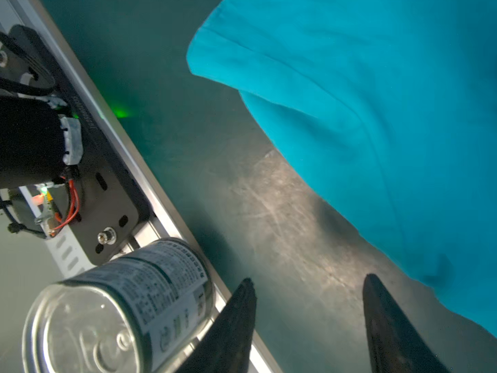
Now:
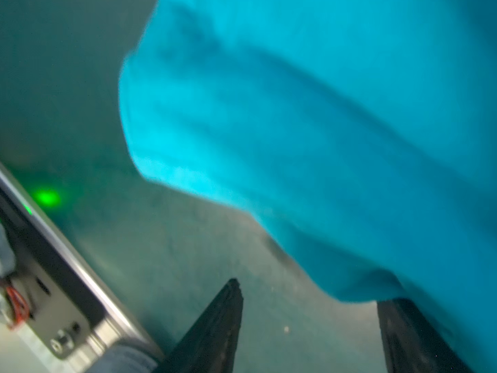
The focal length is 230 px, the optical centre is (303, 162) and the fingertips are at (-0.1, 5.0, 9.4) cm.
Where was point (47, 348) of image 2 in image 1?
[81, 247]
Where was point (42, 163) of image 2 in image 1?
[125, 82]
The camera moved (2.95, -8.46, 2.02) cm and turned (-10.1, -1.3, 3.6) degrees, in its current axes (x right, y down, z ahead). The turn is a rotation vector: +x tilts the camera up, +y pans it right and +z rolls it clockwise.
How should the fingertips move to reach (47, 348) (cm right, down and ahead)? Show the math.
Same point in image 1: (81, 247)
Lens distortion: small
Corrected for the turn = (81, 247) rotated by (10.1, 1.3, -3.6) degrees = (106, 214)
Disparity in y = 214 − 348 = -134 px
Pixels from centre = 214 − 162 = 52 px
Depth = (focal length × move down − pixels from centre × move ahead) / disparity = (230 × (-8.46) − 52 × 2.02) / (-134) = (-1945.8 − 105.04) / (-134) = -2050.84 / (-134) = 15.3 cm
Right of the camera ≈ -17.1 cm
Down from the camera ≈ 11.6 cm
From the fingertips = (right, down, depth) − fingertips = (-17.1, 11.6, 15.3) − (-0.1, 5.0, 9.4) = (-17.0, 6.6, 5.9) cm
If I closed now, would that point be between the fingertips? no
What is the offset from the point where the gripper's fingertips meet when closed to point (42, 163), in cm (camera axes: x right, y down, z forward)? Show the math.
Same point in image 1: (125, 82)
Lens distortion: small
Corrected for the turn = (125, 82) rotated by (10.1, 1.3, -3.6) degrees = (114, 47)
Disparity in y = 47 − 163 = -116 px
Pixels from centre = 47 − 162 = -115 px
Depth = (focal length × move down − pixels from centre × move ahead) / disparity = (230 × (-8.46) − (-115) × 2.02) / (-116) = (-1945.8 − (-232.3)) / (-116) = -1713.5 / (-116) = 14.8 cm
Right of the camera = (x − centre x) × depth / focal length = (42 − 303) × 14.8 / 230 = -16.8 cm
Down from the camera = (y − centre y) × depth / focal length = (163 − 162) × 14.8 / 230 = 0.1 cm
From the fingertips = (right, down, depth) − fingertips = (-16.8, 0.1, 14.8) − (-0.1, 5.0, 9.4) = (-16.7, -4.9, 5.4) cm
If I closed now, would that point be between the fingertips? no
